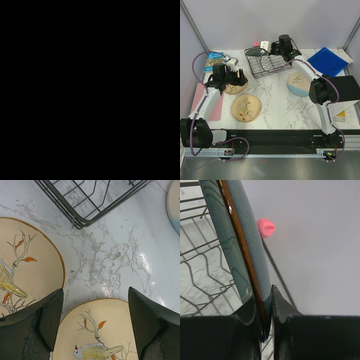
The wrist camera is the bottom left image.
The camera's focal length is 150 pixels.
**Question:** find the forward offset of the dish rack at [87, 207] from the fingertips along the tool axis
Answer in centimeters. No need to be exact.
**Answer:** 24 cm

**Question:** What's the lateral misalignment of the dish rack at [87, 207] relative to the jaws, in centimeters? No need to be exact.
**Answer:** left 2 cm

